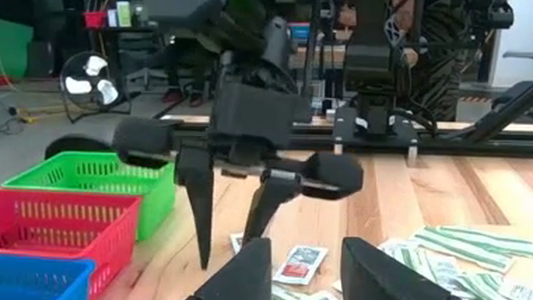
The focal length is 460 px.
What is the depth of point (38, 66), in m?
4.567
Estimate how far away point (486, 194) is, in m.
0.531
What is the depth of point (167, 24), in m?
0.304
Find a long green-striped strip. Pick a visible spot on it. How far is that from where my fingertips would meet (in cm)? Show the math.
Where the fingertips would meet: pixel (309, 261), depth ≈ 11.0 cm
Long green-striped strip: pixel (434, 241), depth ≈ 43.4 cm
Ahead = object depth − fingertip depth = 43.4 − 11.0 = 32.4 cm
Right of the fingertips ≈ 15.0 cm
Down from the fingertips ≈ 3.8 cm
Straight-line distance = √(ahead² + right² + down²) = √(32.4² + 15.0² + 3.8²) = 35.9 cm
